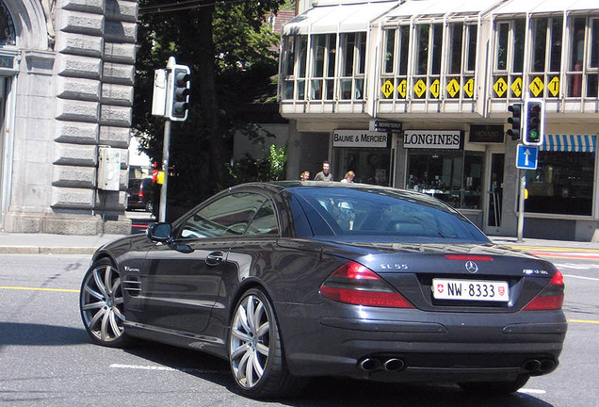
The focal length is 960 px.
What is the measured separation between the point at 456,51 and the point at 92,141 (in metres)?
16.4

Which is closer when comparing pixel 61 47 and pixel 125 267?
pixel 125 267

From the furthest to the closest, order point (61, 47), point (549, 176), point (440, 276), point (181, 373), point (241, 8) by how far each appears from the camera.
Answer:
point (241, 8) → point (549, 176) → point (61, 47) → point (181, 373) → point (440, 276)

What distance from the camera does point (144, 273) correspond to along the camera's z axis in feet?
24.1

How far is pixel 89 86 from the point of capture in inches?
808

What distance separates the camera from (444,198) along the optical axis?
35719mm

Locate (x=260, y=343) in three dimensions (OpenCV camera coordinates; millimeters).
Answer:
(-240, 860, 5922)

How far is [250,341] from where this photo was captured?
602 centimetres

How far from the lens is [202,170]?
35938mm

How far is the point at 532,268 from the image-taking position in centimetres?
581

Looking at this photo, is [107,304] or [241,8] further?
[241,8]

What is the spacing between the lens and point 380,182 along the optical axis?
124 feet

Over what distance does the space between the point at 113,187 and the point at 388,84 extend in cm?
1640

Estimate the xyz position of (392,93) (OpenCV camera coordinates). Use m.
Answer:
(3.36, -3.97, 34.84)

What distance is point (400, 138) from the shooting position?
36438 mm

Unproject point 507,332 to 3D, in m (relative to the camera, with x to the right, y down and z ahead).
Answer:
(1.19, 0.74, 5.52)

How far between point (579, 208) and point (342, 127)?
409 inches

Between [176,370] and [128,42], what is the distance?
15238 mm

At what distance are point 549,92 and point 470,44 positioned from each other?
346 cm

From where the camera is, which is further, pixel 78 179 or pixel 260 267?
pixel 78 179

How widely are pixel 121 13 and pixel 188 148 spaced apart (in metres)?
14.6

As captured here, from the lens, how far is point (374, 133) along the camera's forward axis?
37031 millimetres

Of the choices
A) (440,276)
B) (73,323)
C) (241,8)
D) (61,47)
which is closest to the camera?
(440,276)
